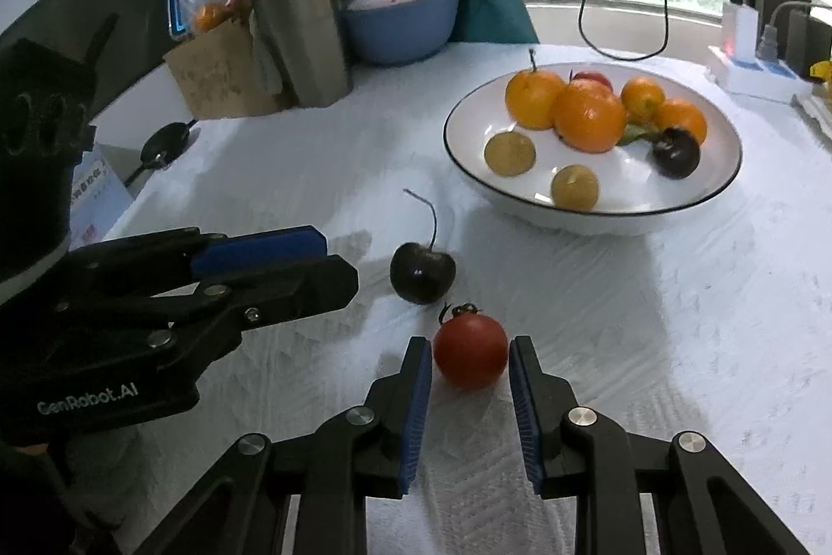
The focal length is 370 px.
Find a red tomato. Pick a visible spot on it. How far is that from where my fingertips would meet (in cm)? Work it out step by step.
Where the fingertips would meet: at (472, 350), depth: about 12.9 cm
Red tomato: at (469, 349), depth: about 11.6 cm
Forward = object depth - fingertip depth = 11.6 - 12.9 = -1.3 cm
Right of the fingertips: about -0.1 cm
Down from the fingertips: about -0.4 cm
Distance = sqrt(forward^2 + right^2 + down^2) = sqrt((-1.3)^2 + (-0.1)^2 + (-0.4)^2) = 1.4 cm
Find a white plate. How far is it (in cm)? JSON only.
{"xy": [634, 193], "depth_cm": 18.0}
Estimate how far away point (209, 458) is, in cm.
11.8
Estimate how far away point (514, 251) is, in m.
0.173
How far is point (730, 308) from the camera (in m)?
0.128
